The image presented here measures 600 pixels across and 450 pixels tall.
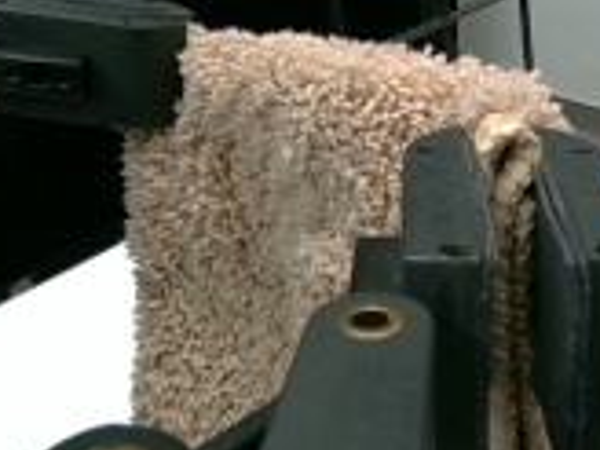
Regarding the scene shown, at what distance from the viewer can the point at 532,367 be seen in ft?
0.30

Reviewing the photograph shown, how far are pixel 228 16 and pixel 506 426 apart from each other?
60.42 inches

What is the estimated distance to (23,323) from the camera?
54.5 cm

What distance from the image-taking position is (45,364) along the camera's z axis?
506mm

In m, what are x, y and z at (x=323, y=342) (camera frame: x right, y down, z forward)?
(0.002, 0.010, 0.070)

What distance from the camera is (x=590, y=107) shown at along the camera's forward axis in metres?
1.70

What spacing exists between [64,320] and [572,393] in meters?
0.49

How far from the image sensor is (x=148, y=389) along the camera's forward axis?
0.19 metres

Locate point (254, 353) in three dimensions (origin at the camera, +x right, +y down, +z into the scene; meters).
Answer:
(-0.009, 0.027, 0.176)

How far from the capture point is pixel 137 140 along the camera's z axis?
183 mm

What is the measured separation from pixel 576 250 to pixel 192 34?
121mm

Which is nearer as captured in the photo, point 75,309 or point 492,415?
point 492,415

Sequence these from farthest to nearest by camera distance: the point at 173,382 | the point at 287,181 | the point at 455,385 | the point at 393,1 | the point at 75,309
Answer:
the point at 393,1
the point at 75,309
the point at 173,382
the point at 287,181
the point at 455,385

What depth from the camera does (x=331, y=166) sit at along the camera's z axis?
0.15m

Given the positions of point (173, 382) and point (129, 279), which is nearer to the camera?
point (173, 382)

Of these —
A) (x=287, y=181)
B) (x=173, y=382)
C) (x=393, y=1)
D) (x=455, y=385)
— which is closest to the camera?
(x=455, y=385)

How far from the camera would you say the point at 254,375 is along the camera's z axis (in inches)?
6.96

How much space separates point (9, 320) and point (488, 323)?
1.696 ft

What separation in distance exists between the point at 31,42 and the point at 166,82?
0.03m

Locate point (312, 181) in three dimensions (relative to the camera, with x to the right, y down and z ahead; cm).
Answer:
(0.3, -0.9, 15.3)

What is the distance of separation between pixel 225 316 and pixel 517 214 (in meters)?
0.10

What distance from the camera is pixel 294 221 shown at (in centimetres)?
16.1

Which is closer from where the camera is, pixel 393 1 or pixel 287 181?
pixel 287 181
